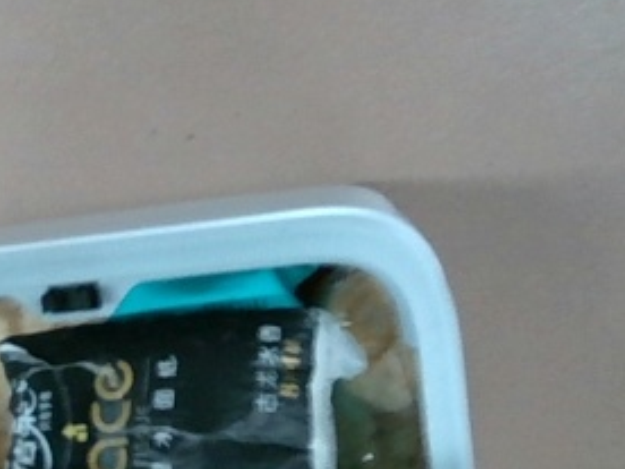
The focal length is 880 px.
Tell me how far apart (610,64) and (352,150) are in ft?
0.268

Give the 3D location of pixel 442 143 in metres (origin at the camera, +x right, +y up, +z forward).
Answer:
(0.040, 0.028, 0.282)

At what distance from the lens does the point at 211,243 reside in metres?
0.156

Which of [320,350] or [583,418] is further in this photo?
[583,418]

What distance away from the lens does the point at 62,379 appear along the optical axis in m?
0.170

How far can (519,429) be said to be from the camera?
294 mm

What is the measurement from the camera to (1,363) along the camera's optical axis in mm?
182

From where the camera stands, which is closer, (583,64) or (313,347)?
(313,347)

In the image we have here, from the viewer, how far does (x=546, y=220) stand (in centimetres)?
28.4

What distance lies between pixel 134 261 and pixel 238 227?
0.020 meters

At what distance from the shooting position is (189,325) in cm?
16.8

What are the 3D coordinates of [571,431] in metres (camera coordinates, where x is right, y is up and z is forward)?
(0.082, -0.063, 0.294)

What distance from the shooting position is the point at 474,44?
27.7 centimetres

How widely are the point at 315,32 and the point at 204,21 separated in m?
0.035

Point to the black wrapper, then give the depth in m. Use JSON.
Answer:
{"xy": [170, 445], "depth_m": 0.167}

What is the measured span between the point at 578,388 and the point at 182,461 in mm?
165

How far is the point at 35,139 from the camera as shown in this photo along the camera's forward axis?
0.925 feet

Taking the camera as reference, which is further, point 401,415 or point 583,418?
point 583,418
